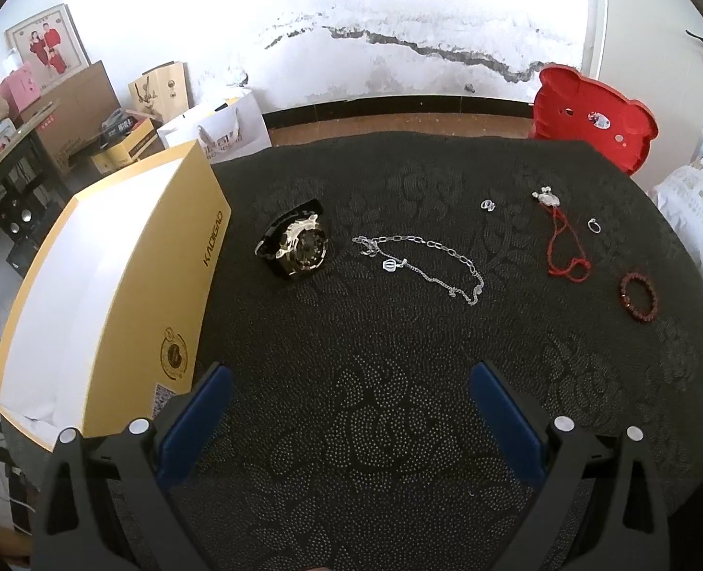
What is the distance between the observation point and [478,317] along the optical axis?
0.23m

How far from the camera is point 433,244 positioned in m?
0.27

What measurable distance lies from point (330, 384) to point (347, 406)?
21 millimetres

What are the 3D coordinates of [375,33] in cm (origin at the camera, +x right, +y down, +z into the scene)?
(11.8, -119.8, 101.9)

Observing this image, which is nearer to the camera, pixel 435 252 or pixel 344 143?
pixel 435 252

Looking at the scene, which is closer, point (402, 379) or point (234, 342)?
point (402, 379)

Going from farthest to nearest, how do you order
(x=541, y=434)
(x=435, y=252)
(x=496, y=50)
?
(x=496, y=50) → (x=435, y=252) → (x=541, y=434)

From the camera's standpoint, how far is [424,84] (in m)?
1.24

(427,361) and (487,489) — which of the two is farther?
(427,361)

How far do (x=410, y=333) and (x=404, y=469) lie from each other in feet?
0.34

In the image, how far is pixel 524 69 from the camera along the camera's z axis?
42.40 inches

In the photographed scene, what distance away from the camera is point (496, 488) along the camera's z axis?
5.85 inches

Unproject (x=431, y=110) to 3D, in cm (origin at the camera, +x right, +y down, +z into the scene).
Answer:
(43.8, -94.7, 134.8)

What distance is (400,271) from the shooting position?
0.26 meters

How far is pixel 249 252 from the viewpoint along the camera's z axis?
0.961ft

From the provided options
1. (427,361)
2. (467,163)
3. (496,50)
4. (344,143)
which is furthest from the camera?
(496,50)

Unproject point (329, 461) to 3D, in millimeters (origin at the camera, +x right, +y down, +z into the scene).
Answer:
(-15, 122, 177)

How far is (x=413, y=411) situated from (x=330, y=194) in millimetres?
249

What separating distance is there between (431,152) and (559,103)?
1.558 ft

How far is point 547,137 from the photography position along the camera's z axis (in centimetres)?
58.6

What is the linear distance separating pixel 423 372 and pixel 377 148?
311mm

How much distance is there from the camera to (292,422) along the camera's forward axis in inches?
7.69

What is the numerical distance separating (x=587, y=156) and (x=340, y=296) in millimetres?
495
